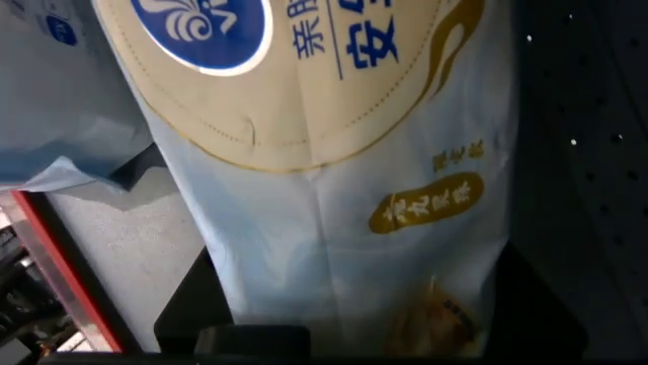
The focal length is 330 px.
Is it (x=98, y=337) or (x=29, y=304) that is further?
(x=29, y=304)

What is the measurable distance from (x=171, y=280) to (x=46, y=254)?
0.222 feet

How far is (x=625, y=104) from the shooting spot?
18.4 centimetres

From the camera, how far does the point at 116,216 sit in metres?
0.175

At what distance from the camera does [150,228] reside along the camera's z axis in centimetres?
17.7

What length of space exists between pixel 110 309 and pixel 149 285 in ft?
0.078

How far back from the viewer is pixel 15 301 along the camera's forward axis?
0.787m

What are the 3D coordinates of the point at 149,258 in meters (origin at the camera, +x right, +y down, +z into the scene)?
(-0.093, 0.040, 0.177)

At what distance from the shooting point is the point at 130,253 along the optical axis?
176mm

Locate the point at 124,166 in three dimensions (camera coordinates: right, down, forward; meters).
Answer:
(-0.103, -0.008, 0.173)

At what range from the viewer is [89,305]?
17.4cm

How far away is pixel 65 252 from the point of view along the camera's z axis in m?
0.174

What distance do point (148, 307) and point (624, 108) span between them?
0.281 meters

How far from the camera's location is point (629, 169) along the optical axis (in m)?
0.196

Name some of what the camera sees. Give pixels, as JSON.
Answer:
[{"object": "pack", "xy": [335, 183]}]

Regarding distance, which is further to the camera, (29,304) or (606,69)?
(29,304)

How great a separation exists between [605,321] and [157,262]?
30.4 centimetres
